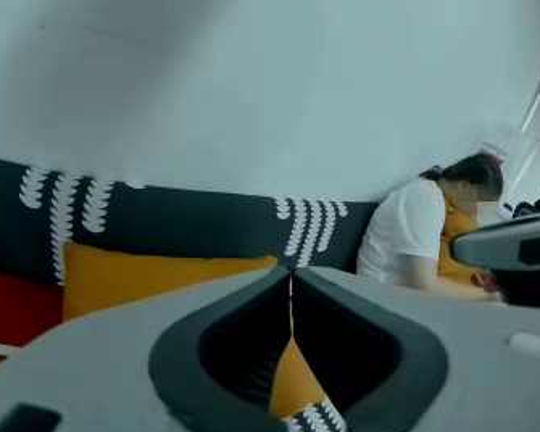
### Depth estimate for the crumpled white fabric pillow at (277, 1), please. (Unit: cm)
not in frame

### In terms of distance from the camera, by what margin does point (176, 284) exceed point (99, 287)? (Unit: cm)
7.5

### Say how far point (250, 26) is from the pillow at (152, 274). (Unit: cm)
53.3

